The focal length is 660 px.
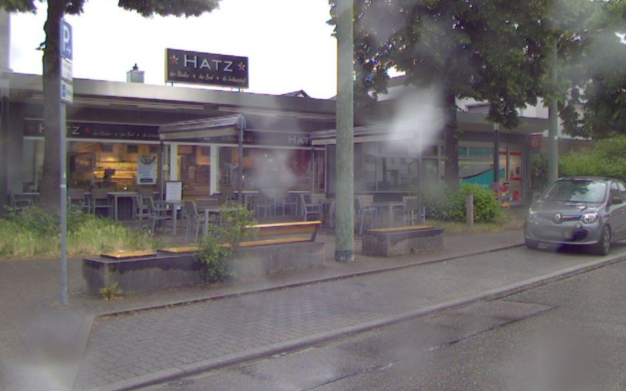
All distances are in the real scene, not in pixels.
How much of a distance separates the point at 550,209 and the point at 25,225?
10651 mm

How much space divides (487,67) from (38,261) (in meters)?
13.8

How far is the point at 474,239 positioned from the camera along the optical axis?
14.3m

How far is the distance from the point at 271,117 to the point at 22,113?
8.14 m

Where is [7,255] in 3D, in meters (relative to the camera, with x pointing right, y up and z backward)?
(-5.15, -0.97, -11.05)

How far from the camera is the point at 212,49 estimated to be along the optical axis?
20.5m

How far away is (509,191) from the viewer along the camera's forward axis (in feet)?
98.3

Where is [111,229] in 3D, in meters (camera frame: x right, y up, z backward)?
(-4.01, -0.64, -13.07)

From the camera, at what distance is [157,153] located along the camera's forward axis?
688 inches

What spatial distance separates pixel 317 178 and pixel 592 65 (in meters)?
10.7

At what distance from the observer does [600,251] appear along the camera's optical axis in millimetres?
13167

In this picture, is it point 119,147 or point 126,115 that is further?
point 119,147

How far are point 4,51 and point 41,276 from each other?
11143 mm

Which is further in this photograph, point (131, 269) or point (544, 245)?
point (544, 245)

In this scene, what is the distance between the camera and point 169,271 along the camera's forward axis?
871 centimetres

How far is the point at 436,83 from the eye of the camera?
19280mm

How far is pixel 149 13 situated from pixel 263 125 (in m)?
7.22

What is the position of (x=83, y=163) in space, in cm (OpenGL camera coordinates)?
(-876, 120, -2487)

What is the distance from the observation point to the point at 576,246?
13924 mm

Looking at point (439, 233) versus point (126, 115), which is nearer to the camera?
point (439, 233)

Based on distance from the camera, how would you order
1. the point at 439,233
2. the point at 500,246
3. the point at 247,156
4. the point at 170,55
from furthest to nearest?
the point at 247,156 → the point at 170,55 → the point at 439,233 → the point at 500,246

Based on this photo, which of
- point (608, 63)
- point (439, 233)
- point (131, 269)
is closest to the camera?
point (131, 269)

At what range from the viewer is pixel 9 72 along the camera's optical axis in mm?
17016
